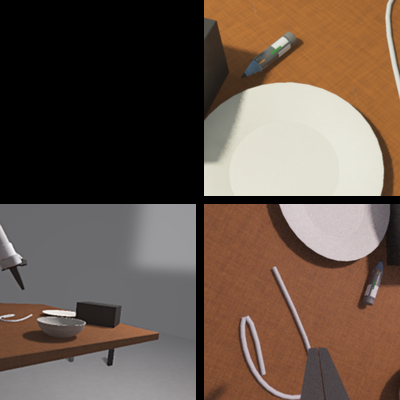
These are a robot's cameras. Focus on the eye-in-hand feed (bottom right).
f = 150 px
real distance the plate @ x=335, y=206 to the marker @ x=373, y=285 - 14.6cm
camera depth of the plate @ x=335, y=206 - 25.3cm
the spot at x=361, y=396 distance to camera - 26.0cm
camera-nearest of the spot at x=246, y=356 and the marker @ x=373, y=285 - the spot at x=246, y=356
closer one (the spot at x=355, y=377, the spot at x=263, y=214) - the spot at x=263, y=214
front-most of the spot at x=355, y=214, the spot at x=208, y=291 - the spot at x=208, y=291
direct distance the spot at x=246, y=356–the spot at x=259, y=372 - 3.4cm
